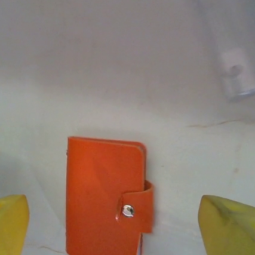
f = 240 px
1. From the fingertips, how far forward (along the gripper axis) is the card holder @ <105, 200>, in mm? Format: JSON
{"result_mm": 74}
